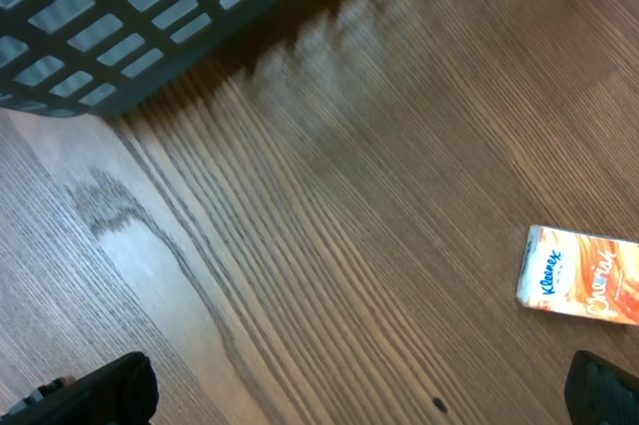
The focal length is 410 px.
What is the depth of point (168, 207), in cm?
29.6
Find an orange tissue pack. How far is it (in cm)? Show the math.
Pixel: (585, 278)
Edge pixels: (579, 315), (593, 236)
Apparent size = sqrt((593 - 579)^2 + (315 - 236)^2) = 80 px
Physical size ≈ 4.9 cm
Depth = focal length * physical size / apparent size = 410 * 4.9 / 80 = 25.1 cm
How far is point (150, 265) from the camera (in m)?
0.30
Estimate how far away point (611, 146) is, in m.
0.28
